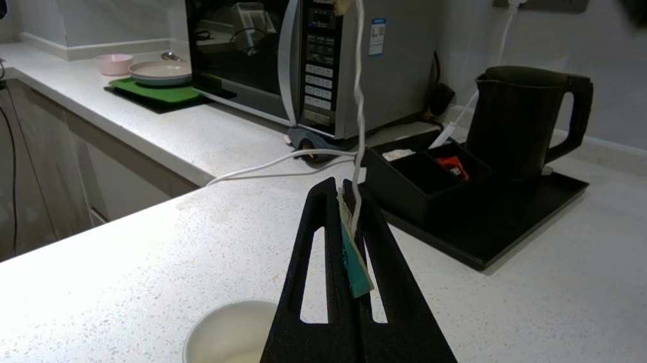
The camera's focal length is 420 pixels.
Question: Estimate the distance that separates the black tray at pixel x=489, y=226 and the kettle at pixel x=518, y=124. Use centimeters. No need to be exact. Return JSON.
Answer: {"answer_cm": 16}

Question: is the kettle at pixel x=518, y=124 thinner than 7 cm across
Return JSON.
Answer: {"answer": false}

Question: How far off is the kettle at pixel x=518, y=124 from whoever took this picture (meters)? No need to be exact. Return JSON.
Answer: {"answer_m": 0.62}

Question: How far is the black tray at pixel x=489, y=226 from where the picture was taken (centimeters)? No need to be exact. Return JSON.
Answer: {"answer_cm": 58}

